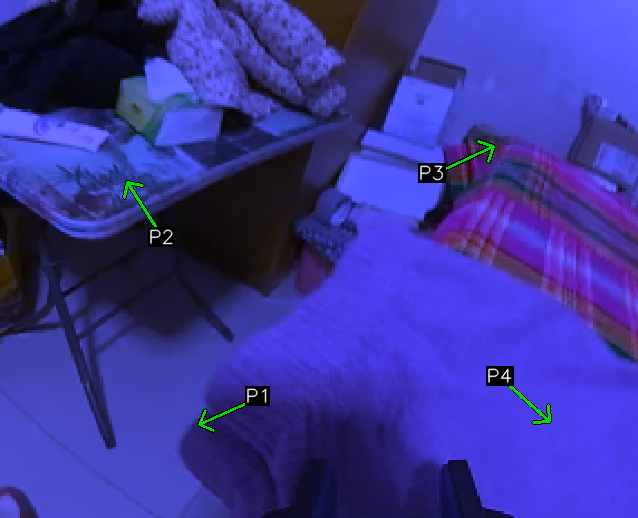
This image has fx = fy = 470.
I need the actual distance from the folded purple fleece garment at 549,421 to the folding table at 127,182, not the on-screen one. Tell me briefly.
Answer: Roughly 46.3 cm in a straight line.
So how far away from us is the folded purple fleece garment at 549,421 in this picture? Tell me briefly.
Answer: It's about 16.5 cm away.
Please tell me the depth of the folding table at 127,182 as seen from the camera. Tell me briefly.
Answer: The camera is 48.2 cm from the folding table at 127,182.
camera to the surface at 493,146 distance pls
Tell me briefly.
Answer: Roughly 64.2 cm from the viewpoint.
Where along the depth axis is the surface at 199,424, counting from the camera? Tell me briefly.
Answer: 13.2 cm, roughly.
